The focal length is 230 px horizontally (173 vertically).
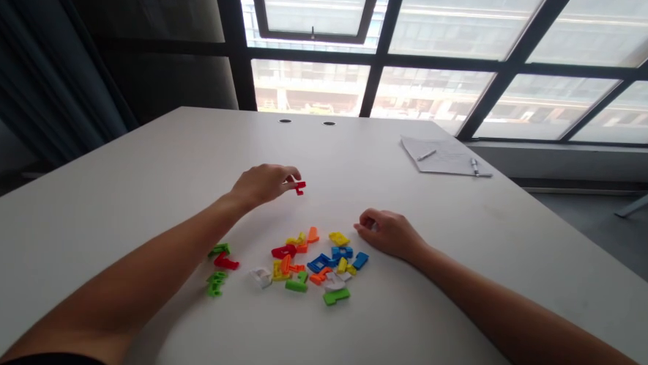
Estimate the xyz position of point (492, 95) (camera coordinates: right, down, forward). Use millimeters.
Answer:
(1115, -752, 1651)

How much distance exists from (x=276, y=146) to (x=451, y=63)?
1259mm

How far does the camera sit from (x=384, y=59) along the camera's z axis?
137.7 cm

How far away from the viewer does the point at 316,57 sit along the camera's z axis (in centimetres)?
140.4

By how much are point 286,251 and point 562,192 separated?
8.112ft

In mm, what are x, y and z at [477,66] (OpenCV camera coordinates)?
(947, -945, 1559)

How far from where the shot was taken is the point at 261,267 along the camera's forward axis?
338 millimetres

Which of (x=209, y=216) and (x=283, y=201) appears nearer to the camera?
(x=209, y=216)

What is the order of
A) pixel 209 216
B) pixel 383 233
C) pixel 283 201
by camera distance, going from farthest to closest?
pixel 283 201
pixel 383 233
pixel 209 216

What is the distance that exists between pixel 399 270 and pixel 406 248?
1.91 inches

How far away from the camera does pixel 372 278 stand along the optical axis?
34.7 cm

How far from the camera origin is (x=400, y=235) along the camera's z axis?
0.375 metres

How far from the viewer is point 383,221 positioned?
38.8cm

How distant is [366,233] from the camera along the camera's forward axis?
1.330 feet

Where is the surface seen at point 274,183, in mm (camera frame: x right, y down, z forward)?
(-87, 3, 391)

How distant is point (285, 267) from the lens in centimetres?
33.1

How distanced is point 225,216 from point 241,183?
0.093 m

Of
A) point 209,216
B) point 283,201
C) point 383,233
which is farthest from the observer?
point 283,201

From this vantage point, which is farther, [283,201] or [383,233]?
[283,201]

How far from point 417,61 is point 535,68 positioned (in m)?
0.779

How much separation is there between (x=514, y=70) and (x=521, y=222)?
1.643 m

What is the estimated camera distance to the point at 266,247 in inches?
15.16
